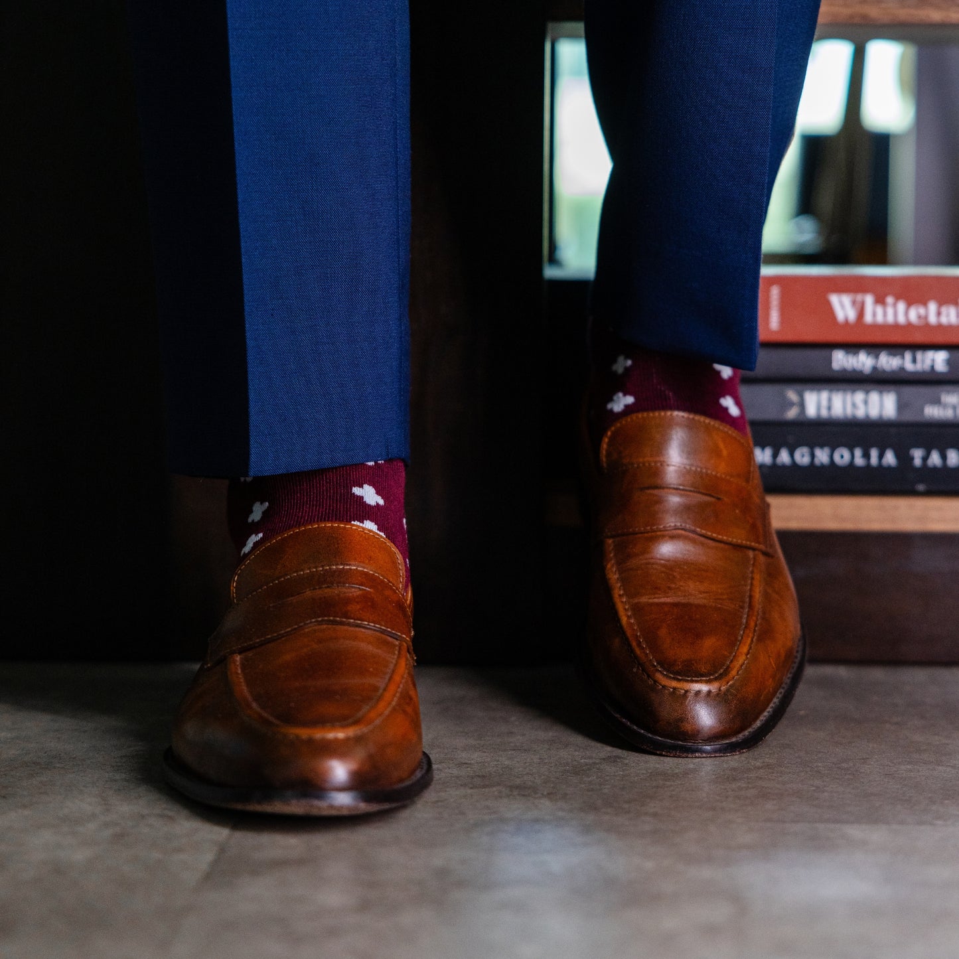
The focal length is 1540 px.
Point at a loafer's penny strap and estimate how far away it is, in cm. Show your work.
Position in the image: (312, 608)
Endpoints: (214, 633), (400, 594)
Apparent span = √((400 - 214)² + (633 - 594)²) = 190 px
Real span ≈ 8.2 cm
Depth = focal length × real span / apparent span = 1540 × 8.2 / 190 = 66.5 cm
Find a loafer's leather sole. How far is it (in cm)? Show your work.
Position in the image: (297, 795)
Endpoints: (167, 780), (422, 791)
Apparent span = √((422 - 167)² + (791 - 780)²) = 255 px
Real span ≈ 10.0 cm
Depth = focal length × real span / apparent span = 1540 × 10.0 / 255 = 60.4 cm
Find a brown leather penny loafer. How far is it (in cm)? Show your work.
Position in the image: (687, 590)
Endpoints: (663, 414), (707, 754)
Apparent span = √((707 - 663)² + (754 - 414)²) = 343 px
Real span ≈ 16.1 cm
Depth = focal length × real span / apparent span = 1540 × 16.1 / 343 = 72.3 cm
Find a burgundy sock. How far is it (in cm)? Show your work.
Position in the image: (320, 502)
Endpoints: (226, 510), (403, 496)
Apparent span = √((403 - 226)² + (510 - 496)²) = 178 px
Real span ≈ 8.1 cm
Depth = focal length × real span / apparent span = 1540 × 8.1 / 178 = 70.1 cm
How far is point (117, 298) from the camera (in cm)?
84.8
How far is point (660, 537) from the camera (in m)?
0.737
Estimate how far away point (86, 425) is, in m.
0.857
